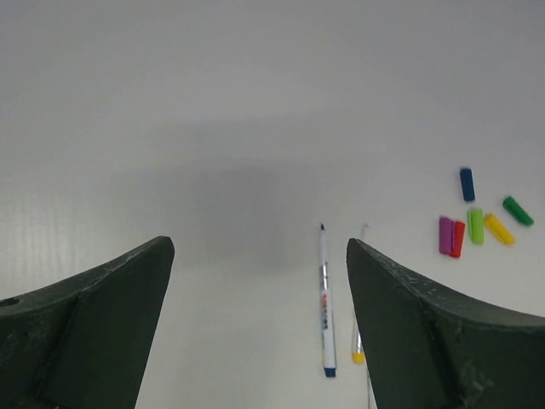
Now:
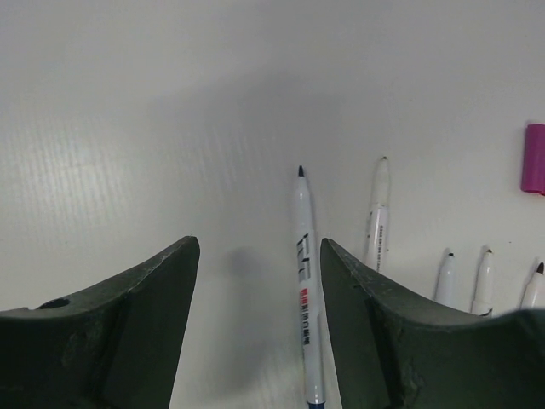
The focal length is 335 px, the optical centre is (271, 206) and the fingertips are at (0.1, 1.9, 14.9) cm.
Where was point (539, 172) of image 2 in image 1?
[449, 243]
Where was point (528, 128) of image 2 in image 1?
[440, 219]
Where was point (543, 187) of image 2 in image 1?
[452, 251]
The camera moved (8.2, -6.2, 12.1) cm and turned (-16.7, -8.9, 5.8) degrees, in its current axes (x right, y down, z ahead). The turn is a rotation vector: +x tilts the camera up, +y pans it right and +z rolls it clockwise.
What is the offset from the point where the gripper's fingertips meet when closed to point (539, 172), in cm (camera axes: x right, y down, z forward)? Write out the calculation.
Match in image 1: (449, 243)
Lens distortion: small
With the camera's turn undone = (449, 243) rotated by (16.7, 8.9, -5.8) degrees = (525, 120)
Shift in y = 120 − 172 = -52 px
Pixels from centre = 120 − 206 = -86 px
Depth = (focal length × move down − pixels from centre × move ahead) ÷ shift = (335 × (-6.2) − (-86) × 12.1) ÷ (-52) = (-2077 − (-1040.6)) ÷ (-52) = -1036.4 ÷ (-52) = 19.9 cm
Right of the camera ≈ 16.2 cm
Down from the camera ≈ -2.1 cm
From the fingertips = (right, down, depth) − fingertips = (16.2, -2.1, 19.9) − (0.1, 1.9, 14.9) = (16.1, -4.0, 5.0) cm
Between the fingers? no
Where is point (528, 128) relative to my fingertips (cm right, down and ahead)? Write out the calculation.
Match in image 1: (440, 219)
Lens distortion: small
With the camera's turn undone = (440, 219) rotated by (16.7, 8.9, -5.8) degrees = (516, 93)
Shift in y = 93 − 128 = -35 px
Pixels from centre = 93 − 206 = -113 px
Depth = (focal length × move down − pixels from centre × move ahead) ÷ shift = (335 × (-6.2) − (-113) × 12.1) ÷ (-35) = (-2077 − (-1367.3)) ÷ (-35) = -709.7 ÷ (-35) = 20.3 cm
Right of the camera ≈ 15.8 cm
Down from the camera ≈ -4.8 cm
From the fingertips = (right, down, depth) − fingertips = (15.8, -4.8, 20.3) − (0.1, 1.9, 14.9) = (15.7, -6.7, 5.4) cm
Between the fingers? no
